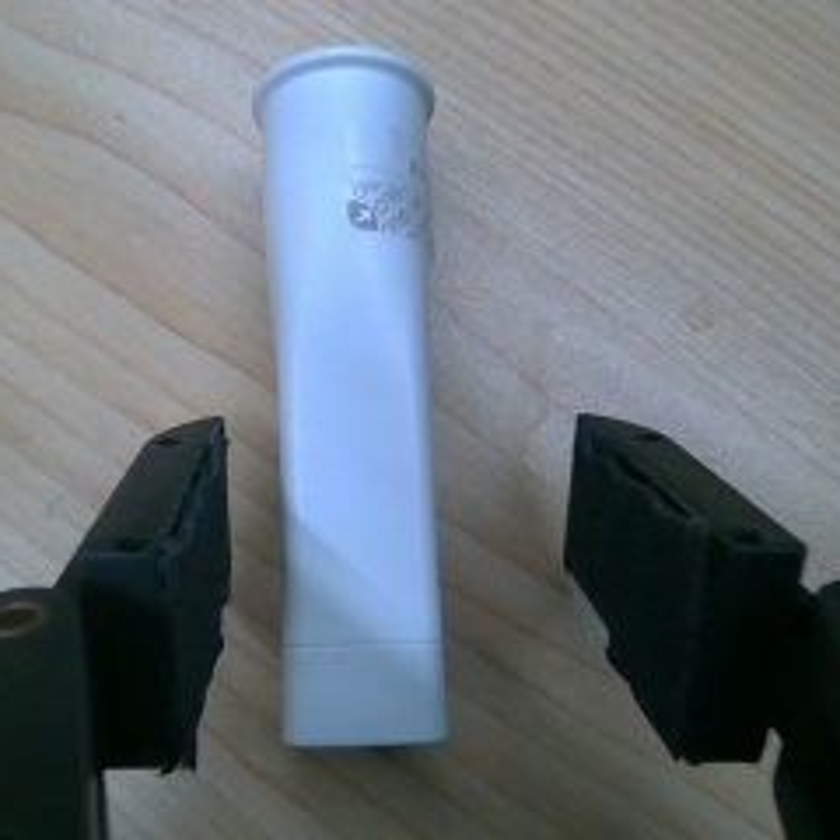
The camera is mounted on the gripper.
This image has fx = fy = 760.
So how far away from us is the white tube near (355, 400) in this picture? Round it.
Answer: roughly 10cm
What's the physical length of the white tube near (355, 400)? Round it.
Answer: roughly 9cm
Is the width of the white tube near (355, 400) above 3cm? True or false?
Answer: false
